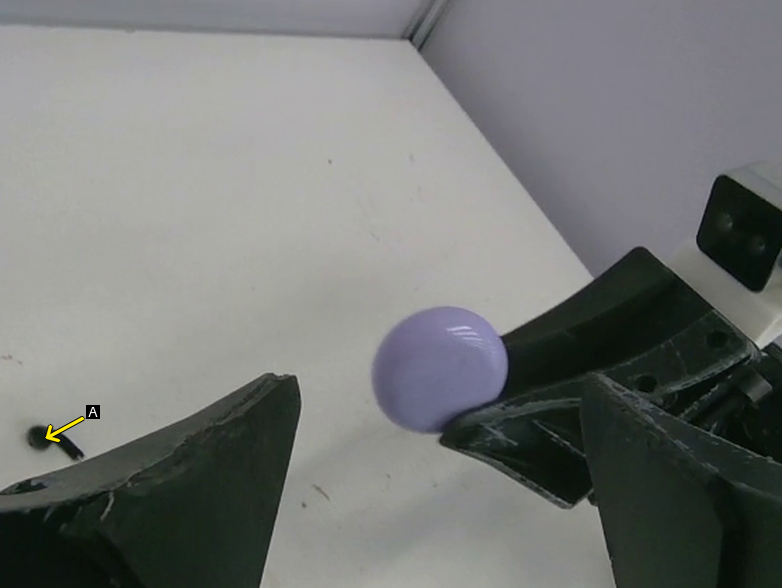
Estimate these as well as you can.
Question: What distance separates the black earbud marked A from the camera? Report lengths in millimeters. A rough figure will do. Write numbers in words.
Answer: three hundred twenty millimetres

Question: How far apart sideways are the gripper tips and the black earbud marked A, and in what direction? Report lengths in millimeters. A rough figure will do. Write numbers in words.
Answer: two hundred twenty-nine millimetres to the left

